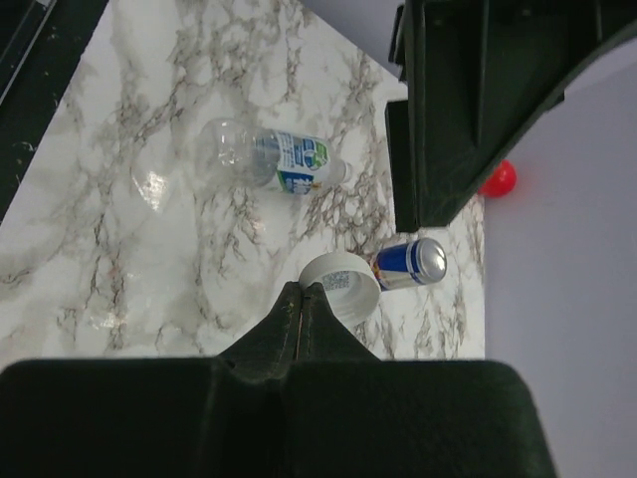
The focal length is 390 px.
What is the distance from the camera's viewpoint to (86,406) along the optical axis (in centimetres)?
3.2

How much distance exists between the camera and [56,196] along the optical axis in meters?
0.345

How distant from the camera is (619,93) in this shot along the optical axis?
0.663 meters

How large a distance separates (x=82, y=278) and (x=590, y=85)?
2.808ft

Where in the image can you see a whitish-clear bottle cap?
[348,287]

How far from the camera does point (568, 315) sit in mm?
615

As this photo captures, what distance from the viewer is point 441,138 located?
14.4 cm

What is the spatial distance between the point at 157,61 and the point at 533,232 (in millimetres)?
659

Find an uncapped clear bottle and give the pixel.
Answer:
(269, 159)

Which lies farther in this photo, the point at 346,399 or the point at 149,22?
the point at 149,22

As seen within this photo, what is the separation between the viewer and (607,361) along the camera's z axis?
1.818 ft

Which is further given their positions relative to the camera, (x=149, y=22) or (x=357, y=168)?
(x=357, y=168)

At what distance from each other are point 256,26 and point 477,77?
47.9 cm

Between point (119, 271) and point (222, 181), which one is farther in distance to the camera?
point (222, 181)

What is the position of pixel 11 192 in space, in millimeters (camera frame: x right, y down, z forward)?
(-262, -41, 327)

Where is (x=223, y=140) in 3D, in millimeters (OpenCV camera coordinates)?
(-113, -116, 451)

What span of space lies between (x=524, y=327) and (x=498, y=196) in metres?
0.258

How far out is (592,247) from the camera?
619 millimetres

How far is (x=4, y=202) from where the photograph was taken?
0.323 m
